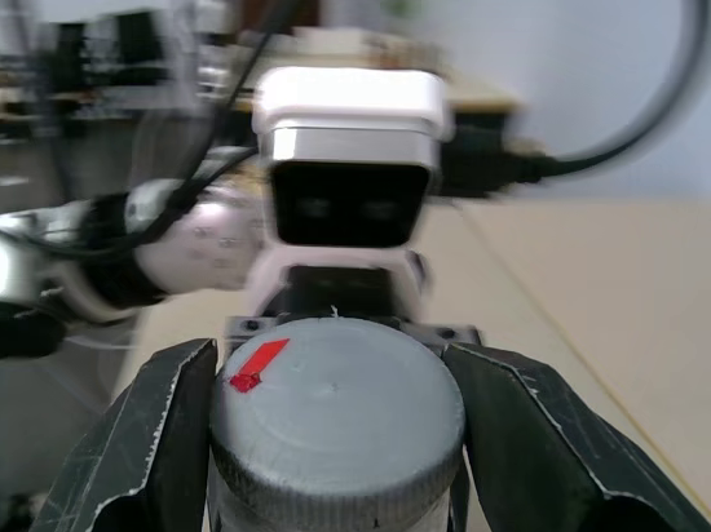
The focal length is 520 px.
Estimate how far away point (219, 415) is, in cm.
9.0
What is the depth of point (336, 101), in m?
0.12
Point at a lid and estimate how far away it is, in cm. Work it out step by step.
Position in the image: (335, 419)
Edge pixels: (212, 426), (463, 426)
Span in the image = 463 - 212 = 251 px
Actual span ≈ 4.2 cm
Depth = focal length · actual span / span in the image = 520 · 4.2 / 251 = 8.7 cm
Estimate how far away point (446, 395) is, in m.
0.09
